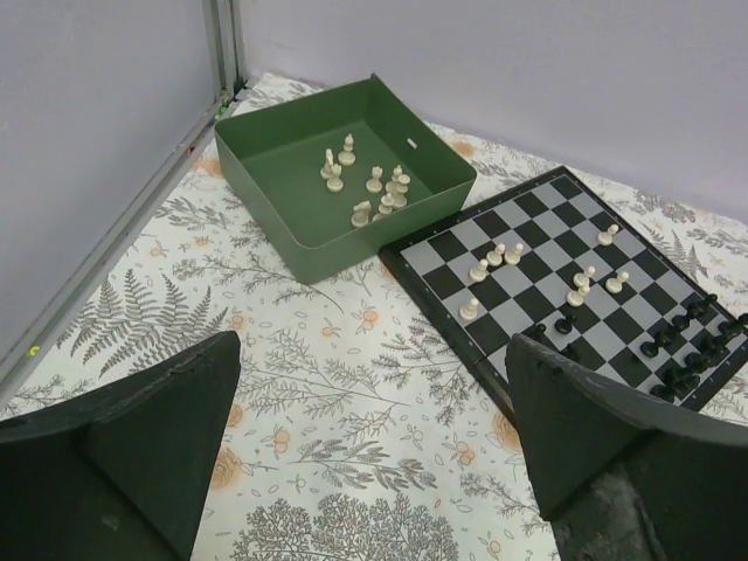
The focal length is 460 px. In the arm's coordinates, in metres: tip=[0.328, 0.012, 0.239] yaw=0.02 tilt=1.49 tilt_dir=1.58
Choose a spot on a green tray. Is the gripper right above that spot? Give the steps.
Green tray: at (271, 149)
Going straight down, the gripper lands at: (322, 490)
Gap right in the picture ≈ -0.084 m
Gap up in the picture ≈ 0.351 m
Picture right, in the arm's axes = (cos(yaw), sin(yaw)) = (cos(0.02), sin(0.02)) = (1.000, 0.020)
Picture up, in the arm's axes = (-sin(yaw), cos(yaw)) = (-0.020, 1.000)
Move = gap right × picture right + gap up × picture up = -0.084 × (1.000, 0.020) + 0.351 × (-0.020, 1.000) = (-0.091, 0.349) m
Target = tip + move = (0.328, 0.012) + (-0.091, 0.349) = (0.237, 0.361) m
Length of the move = √((-0.091)² + 0.349²) = 0.361 m
Lined up (within 0.02 m)? 0.361 ≥ 0.02, so no
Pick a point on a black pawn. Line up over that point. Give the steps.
Black pawn: at (565, 324)
Going straight down, the gripper lands at: (322, 490)
Gap right in the picture ≈ 0.212 m
Gap up in the picture ≈ 0.147 m
Picture right, in the arm's axes = (cos(yaw), sin(yaw)) = (cos(0.02), sin(0.02)) = (1.000, 0.020)
Picture up, in the arm's axes = (-sin(yaw), cos(yaw)) = (-0.020, 1.000)
Move = gap right × picture right + gap up × picture up = 0.212 × (1.000, 0.020) + 0.147 × (-0.020, 1.000) = (0.209, 0.151) m
Target = tip + move = (0.328, 0.012) + (0.209, 0.151) = (0.537, 0.163) m
Length of the move = √(0.209² + 0.151²) = 0.258 m
Lined up before the move (within 0.02 m)? 0.258 ≥ 0.02, so no
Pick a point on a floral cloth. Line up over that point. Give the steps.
Floral cloth: at (367, 450)
Going straight down, the gripper lands at: (322, 490)
Gap right in the picture ≈ 0.033 m
Gap up in the picture ≈ 0.030 m
Picture right, in the arm's axes = (cos(yaw), sin(yaw)) = (cos(0.02), sin(0.02)) = (1.000, 0.020)
Picture up, in the arm's axes = (-sin(yaw), cos(yaw)) = (-0.020, 1.000)
Move = gap right × picture right + gap up × picture up = 0.033 × (1.000, 0.020) + 0.030 × (-0.020, 1.000) = (0.032, 0.031) m
Target = tip + move = (0.328, 0.012) + (0.032, 0.031) = (0.360, 0.043) m
Length of the move = √(0.032² + 0.031²) = 0.045 m
Lined up before the move (within 0.02 m)? 0.045 ≥ 0.02, so no
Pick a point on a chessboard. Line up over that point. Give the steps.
Chessboard: at (552, 215)
Going straight down, the gripper lands at: (322, 490)
Gap right in the picture ≈ 0.233 m
Gap up in the picture ≈ 0.290 m
Picture right, in the arm's axes = (cos(yaw), sin(yaw)) = (cos(0.02), sin(0.02)) = (1.000, 0.020)
Picture up, in the arm's axes = (-sin(yaw), cos(yaw)) = (-0.020, 1.000)
Move = gap right × picture right + gap up × picture up = 0.233 × (1.000, 0.020) + 0.290 × (-0.020, 1.000) = (0.227, 0.295) m
Target = tip + move = (0.328, 0.012) + (0.227, 0.295) = (0.555, 0.307) m
Length of the move = √(0.227² + 0.295²) = 0.372 m
Lined up before the move (within 0.02 m)? 0.372 ≥ 0.02, so no
